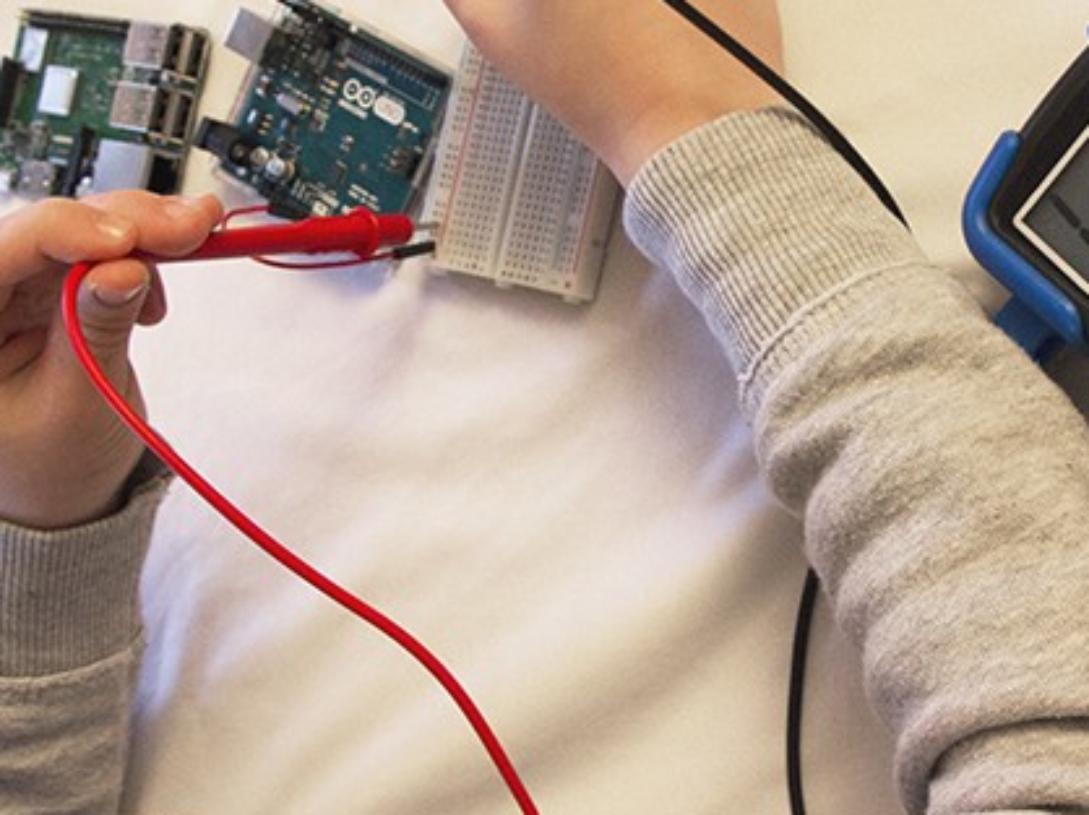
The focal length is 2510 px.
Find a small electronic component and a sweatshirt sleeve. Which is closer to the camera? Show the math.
Small electronic component: at (326, 115), depth ≈ 80.7 cm
Sweatshirt sleeve: at (978, 626), depth ≈ 65.8 cm
Compare the depths: 65.8 < 80.7
Closer to the camera: sweatshirt sleeve
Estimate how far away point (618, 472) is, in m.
0.771
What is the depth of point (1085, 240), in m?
0.700
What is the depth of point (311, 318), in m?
0.810
